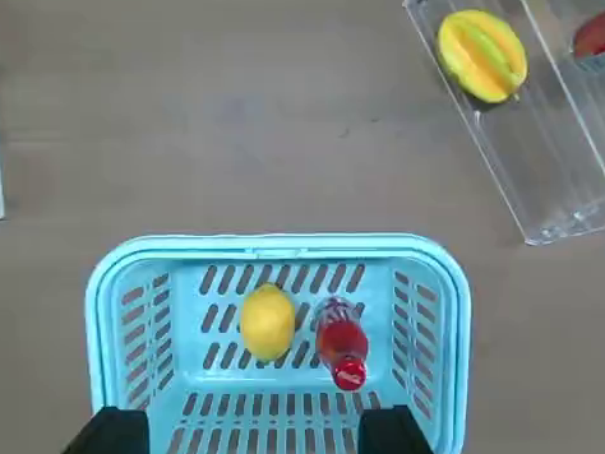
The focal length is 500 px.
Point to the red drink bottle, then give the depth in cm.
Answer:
(342, 339), 45.2 cm

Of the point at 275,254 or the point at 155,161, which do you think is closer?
the point at 275,254

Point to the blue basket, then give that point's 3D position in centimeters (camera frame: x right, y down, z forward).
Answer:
(273,248), at (-2.4, 1.8, 40.4)

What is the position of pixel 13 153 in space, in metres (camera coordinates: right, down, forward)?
(-0.336, -0.085, 0.569)

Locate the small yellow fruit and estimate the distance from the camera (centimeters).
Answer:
(268, 320), 53.1 centimeters

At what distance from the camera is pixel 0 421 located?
0.598 meters

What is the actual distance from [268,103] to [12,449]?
0.542m

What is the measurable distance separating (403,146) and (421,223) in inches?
3.62

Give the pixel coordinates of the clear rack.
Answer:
(566, 167)

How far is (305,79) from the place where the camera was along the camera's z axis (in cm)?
56.5

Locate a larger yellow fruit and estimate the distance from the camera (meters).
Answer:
(483, 55), 0.507 meters

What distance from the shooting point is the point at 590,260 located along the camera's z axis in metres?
0.588

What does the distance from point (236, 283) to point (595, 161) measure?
1.434ft

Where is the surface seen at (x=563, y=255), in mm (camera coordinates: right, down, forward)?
(307, 35, 587)

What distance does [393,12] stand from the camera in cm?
56.0

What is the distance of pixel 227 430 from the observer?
0.496 metres

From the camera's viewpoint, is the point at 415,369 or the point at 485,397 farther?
the point at 485,397

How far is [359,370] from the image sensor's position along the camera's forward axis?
403mm

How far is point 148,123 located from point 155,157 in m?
0.039

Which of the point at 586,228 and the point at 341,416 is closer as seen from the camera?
the point at 341,416

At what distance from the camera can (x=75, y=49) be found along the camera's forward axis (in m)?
0.559

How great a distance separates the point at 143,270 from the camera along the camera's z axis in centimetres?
47.4
